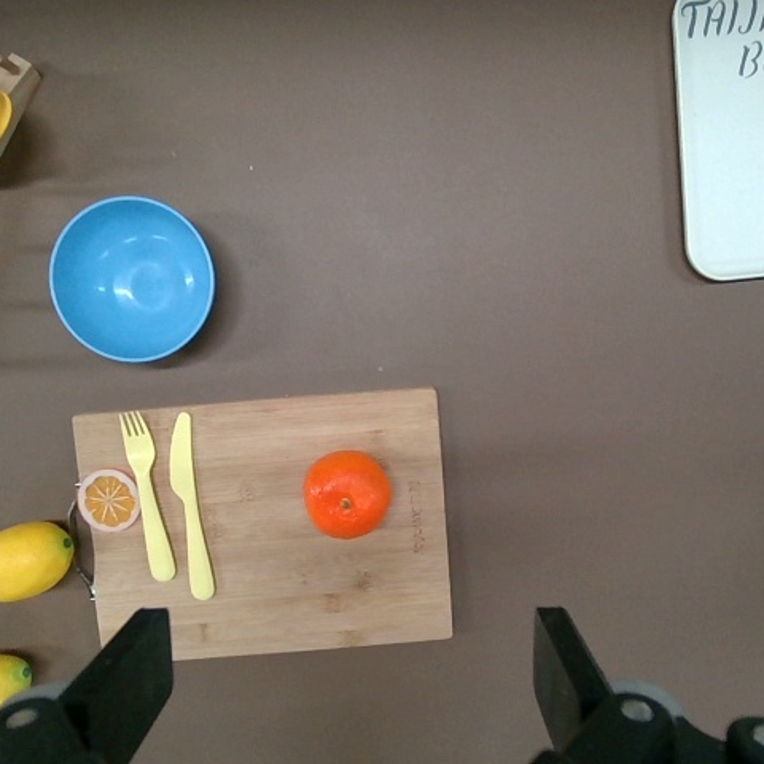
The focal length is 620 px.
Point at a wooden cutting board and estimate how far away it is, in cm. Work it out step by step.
Position in the image: (276, 589)
Opposite edges: (83, 540), (445, 513)
Size in the image = √((445 - 83)² + (540 - 513)²) = 363 px
Actual size ≈ 33.7 cm
Depth = focal length × actual size / size in the image = 620 × 33.7 / 363 = 57.6 cm
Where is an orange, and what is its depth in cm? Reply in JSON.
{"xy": [347, 495], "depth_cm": 50.5}
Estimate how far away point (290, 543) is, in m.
0.57
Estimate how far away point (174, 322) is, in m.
0.55
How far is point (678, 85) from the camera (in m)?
0.55
